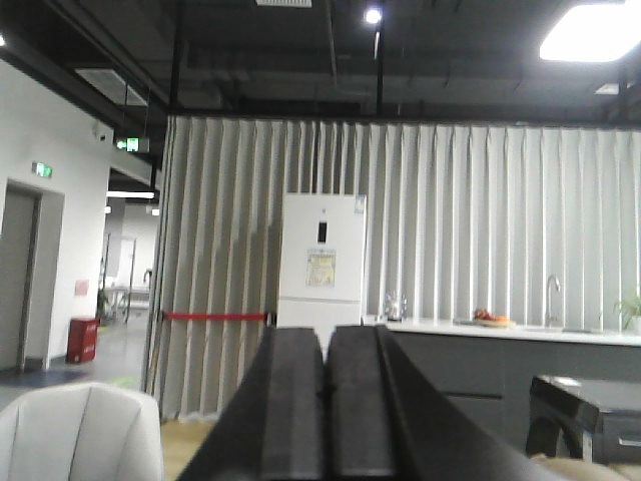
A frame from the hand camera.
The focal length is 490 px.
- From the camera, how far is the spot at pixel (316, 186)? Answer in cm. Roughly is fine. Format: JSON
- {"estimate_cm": 392}
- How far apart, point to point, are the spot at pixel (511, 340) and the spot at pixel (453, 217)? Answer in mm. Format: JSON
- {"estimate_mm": 964}
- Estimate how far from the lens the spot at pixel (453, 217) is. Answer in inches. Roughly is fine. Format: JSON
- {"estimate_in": 147}
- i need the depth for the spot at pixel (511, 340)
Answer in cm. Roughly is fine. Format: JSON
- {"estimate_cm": 328}
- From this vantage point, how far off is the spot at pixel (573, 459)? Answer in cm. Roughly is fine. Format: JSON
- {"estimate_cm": 181}
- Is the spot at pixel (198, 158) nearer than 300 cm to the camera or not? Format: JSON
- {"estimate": false}
